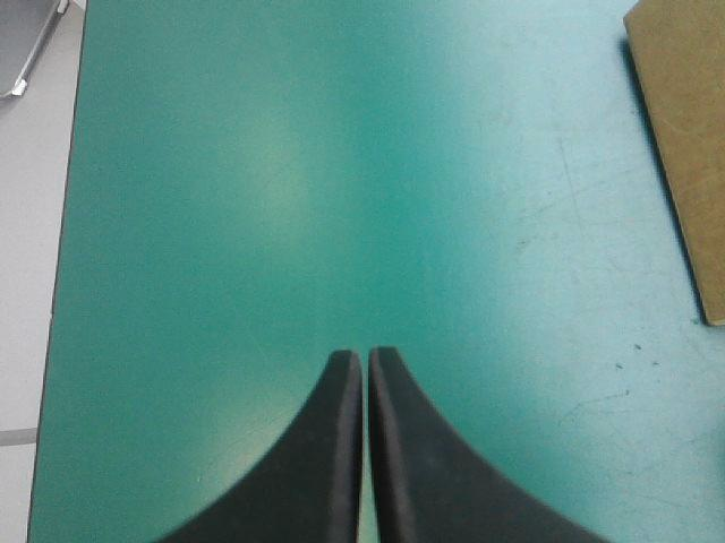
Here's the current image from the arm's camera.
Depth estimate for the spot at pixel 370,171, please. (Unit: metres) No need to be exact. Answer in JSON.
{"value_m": 0.36}
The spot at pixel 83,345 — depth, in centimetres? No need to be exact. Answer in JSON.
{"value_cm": 38}
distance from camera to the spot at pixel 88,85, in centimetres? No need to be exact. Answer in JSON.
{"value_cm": 45}
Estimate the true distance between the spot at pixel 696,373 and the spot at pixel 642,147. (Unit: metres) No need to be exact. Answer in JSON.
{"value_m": 0.12}
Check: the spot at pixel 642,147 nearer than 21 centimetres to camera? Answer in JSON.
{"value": false}
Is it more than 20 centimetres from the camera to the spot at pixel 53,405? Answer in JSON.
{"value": true}
